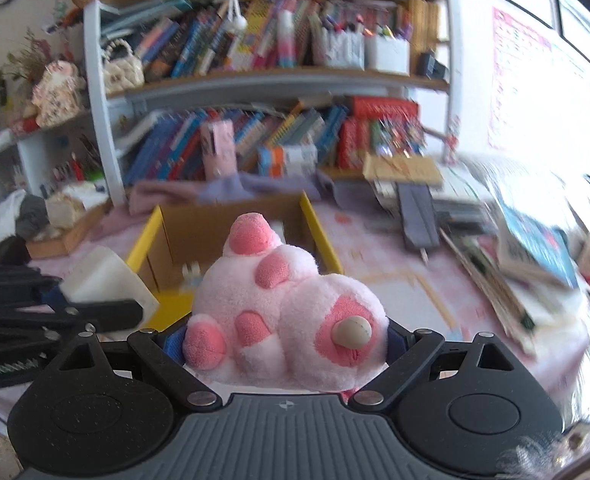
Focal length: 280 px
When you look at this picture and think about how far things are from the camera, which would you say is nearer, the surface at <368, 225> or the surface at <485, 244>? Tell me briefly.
The closer one is the surface at <485, 244>.
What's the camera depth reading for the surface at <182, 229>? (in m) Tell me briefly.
0.446m from the camera.
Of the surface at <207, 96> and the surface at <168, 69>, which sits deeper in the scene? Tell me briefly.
The surface at <207, 96> is more distant.
